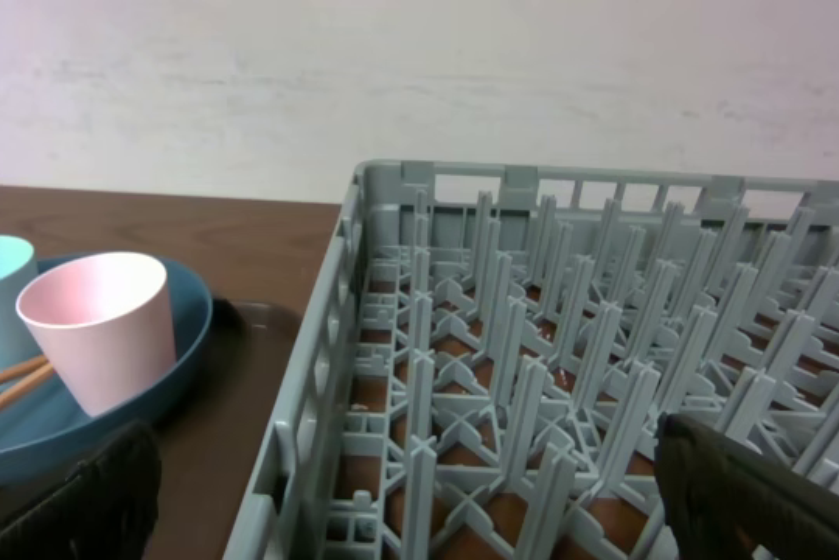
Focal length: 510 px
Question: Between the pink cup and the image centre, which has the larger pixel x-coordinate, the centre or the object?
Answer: The centre.

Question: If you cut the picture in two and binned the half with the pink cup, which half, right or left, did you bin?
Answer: Left.

